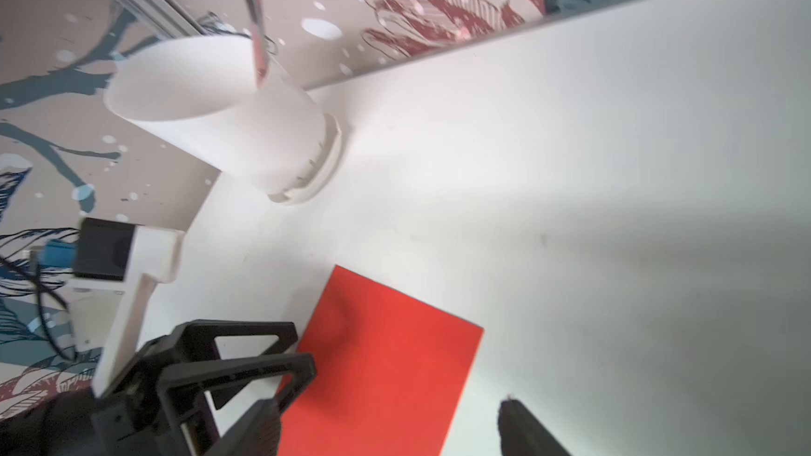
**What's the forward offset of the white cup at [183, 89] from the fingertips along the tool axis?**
Still 28.0 cm.

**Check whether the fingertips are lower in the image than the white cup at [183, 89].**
Yes.

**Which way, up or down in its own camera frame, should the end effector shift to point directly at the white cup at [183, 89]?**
Direction: up.

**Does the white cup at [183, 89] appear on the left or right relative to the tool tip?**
Left!

